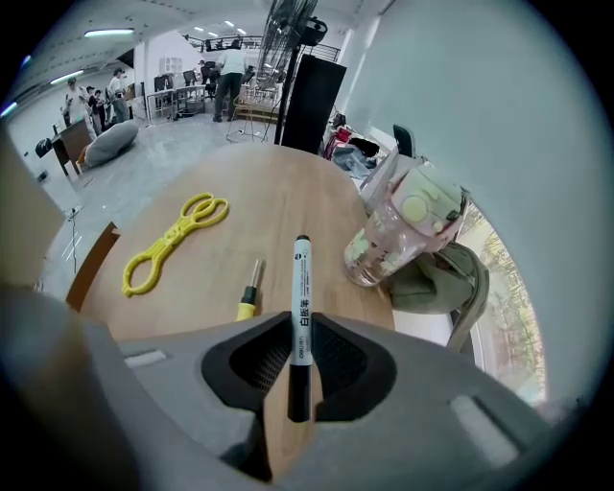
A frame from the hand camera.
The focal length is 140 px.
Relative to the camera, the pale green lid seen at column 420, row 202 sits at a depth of 0.111 metres.
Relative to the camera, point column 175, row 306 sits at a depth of 0.139 metres.
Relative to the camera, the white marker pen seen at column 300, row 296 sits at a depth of 0.111 metres.
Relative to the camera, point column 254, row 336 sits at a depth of 0.069 metres.
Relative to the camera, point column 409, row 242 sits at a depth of 0.140 metres.
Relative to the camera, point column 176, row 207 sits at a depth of 0.227 metres.
